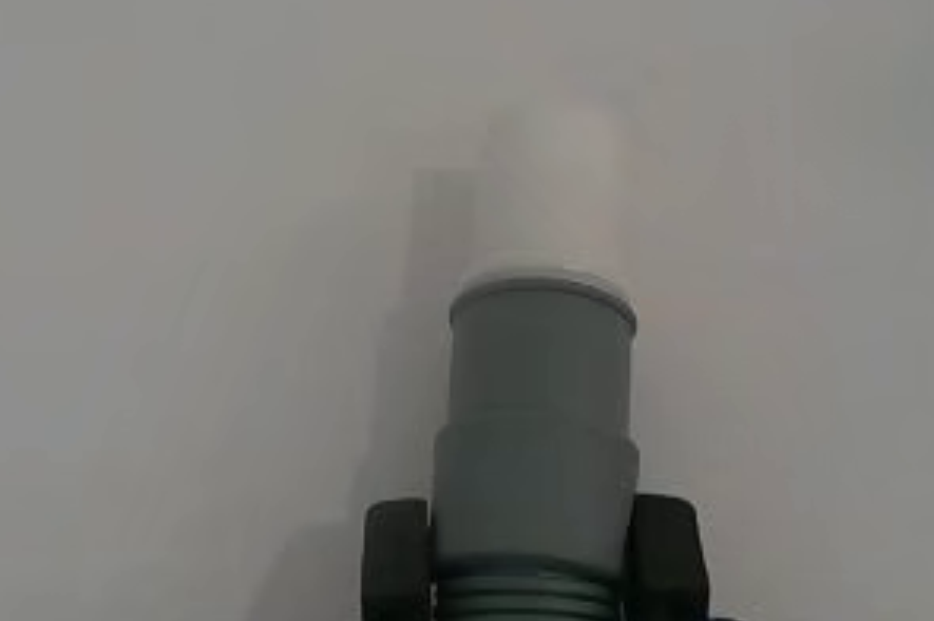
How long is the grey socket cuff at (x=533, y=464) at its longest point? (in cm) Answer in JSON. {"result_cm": 3.9}
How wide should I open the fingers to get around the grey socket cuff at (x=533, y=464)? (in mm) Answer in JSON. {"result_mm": 24}
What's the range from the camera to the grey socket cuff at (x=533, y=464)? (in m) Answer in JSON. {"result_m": 0.165}
